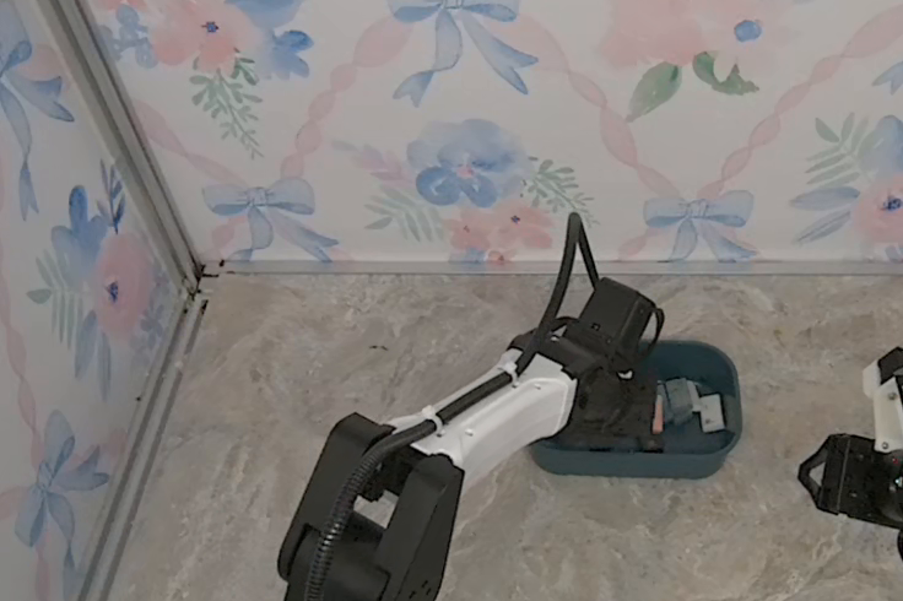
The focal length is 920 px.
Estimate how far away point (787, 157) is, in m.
1.127
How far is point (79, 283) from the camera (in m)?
1.017
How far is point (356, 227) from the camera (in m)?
1.206
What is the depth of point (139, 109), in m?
1.063
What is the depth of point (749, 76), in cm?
104.8
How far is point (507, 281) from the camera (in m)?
1.219
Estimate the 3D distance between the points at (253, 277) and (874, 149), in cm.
81.6
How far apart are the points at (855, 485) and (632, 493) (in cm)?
32.1
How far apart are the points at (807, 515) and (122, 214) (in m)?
0.882
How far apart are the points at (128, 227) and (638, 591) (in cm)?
75.1
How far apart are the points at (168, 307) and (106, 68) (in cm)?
33.8
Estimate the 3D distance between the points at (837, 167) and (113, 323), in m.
0.898
